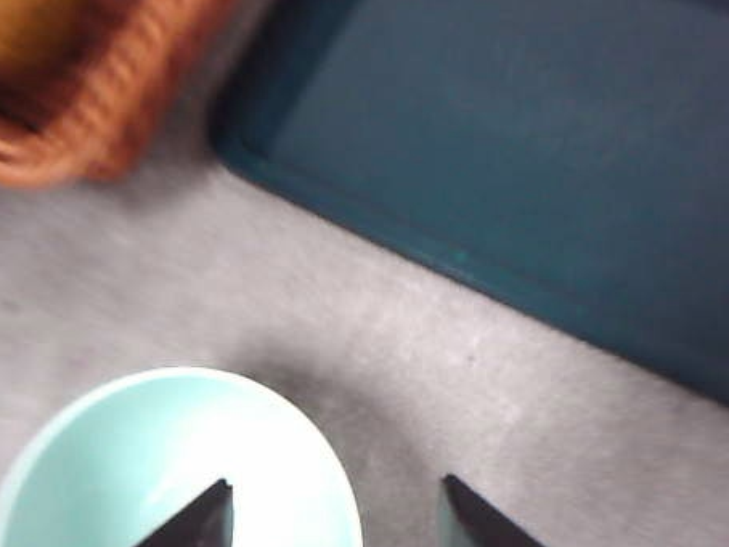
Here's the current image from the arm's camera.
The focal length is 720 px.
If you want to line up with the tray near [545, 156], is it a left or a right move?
right
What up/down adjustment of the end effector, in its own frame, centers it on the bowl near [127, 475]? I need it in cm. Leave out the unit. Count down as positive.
7.4
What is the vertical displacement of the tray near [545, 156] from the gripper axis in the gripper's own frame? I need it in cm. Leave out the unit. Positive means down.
-3.1
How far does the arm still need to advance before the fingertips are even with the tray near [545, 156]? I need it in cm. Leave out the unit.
19.2
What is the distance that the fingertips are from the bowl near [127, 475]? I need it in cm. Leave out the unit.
16.3
